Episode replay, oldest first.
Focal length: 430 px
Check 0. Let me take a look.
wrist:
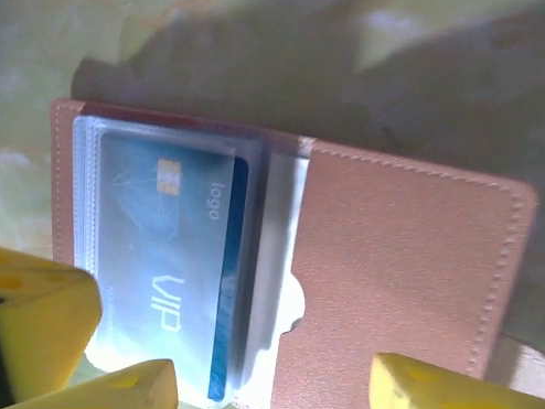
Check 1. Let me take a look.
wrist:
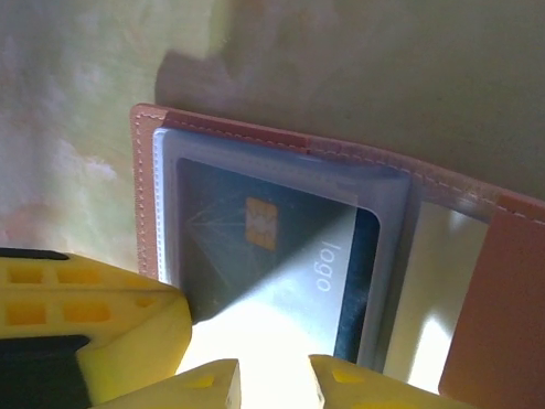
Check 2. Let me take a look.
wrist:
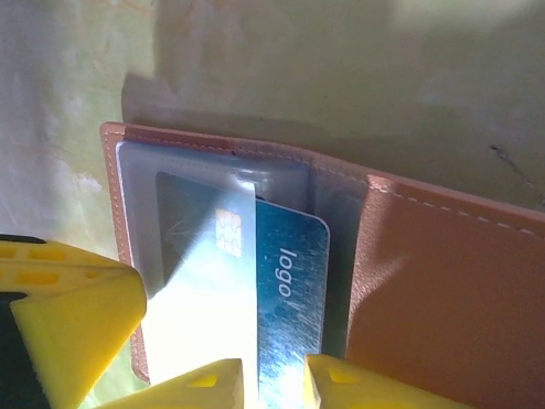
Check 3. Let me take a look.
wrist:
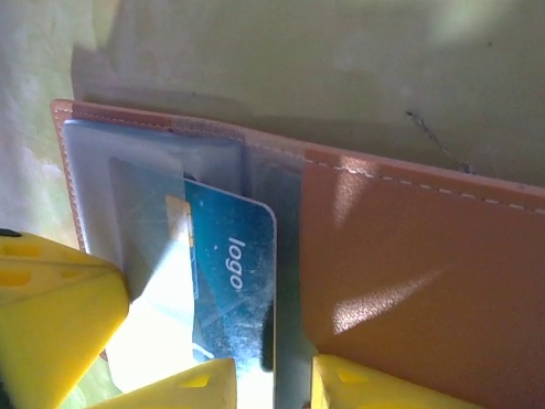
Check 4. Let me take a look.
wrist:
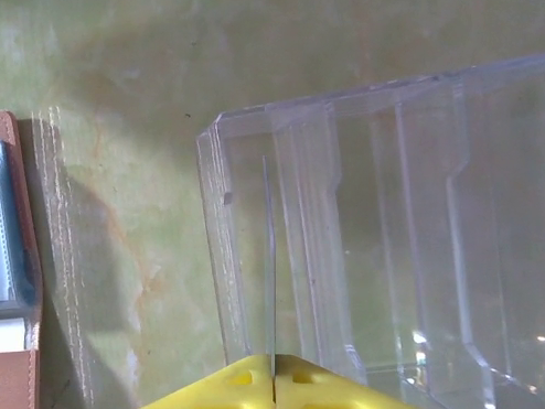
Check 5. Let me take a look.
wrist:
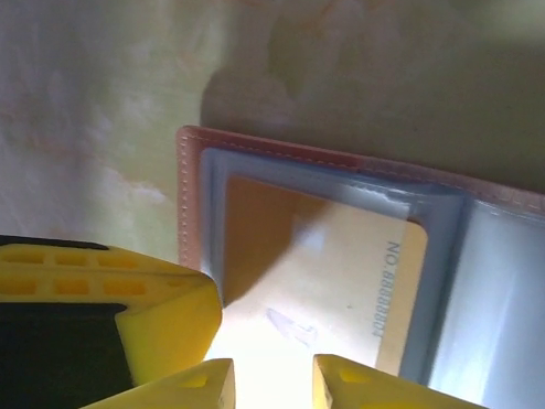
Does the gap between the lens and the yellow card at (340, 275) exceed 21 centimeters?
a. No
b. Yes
a.
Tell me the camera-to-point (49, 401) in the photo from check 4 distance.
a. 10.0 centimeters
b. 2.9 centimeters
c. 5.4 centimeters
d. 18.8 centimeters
d.
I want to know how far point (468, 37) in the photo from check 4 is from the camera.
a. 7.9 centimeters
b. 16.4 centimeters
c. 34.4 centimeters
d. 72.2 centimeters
b.
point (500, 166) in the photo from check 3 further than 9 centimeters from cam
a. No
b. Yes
a.
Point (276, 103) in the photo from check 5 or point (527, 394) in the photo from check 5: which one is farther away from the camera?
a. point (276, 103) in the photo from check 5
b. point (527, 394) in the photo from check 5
a.
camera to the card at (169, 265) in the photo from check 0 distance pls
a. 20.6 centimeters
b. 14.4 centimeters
b.
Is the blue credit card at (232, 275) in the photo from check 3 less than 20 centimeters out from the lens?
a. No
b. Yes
b.
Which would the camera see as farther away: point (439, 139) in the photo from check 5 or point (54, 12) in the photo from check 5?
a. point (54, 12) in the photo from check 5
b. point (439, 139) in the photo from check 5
a.
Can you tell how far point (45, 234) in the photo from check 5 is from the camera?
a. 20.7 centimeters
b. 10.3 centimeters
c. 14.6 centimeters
a.
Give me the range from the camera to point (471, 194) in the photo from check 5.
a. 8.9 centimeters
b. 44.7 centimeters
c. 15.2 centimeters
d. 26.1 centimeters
a.
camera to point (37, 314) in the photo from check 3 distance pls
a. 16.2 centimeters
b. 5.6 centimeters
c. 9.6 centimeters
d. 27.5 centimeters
c.
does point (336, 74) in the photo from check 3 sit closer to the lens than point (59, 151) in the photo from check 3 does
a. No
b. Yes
b.
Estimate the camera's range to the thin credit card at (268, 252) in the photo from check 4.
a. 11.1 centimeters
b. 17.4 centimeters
b.
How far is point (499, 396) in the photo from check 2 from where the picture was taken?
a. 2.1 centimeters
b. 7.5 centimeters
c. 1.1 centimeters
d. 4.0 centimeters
b.
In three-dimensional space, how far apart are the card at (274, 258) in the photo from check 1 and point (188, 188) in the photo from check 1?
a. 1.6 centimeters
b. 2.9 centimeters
b.
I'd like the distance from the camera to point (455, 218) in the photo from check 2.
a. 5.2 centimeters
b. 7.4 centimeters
b.
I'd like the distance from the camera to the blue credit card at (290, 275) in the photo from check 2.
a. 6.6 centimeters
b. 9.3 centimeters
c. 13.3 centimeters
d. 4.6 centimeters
b.
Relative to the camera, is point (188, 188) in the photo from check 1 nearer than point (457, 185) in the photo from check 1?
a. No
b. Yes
a.
